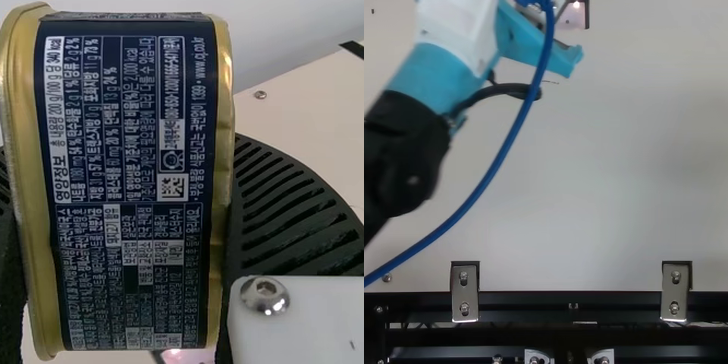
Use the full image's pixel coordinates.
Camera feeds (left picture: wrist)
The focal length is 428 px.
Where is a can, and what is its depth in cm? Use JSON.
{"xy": [127, 196], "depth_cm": 9.5}
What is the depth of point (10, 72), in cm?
8.6
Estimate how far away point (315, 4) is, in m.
0.56
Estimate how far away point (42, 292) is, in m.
0.10
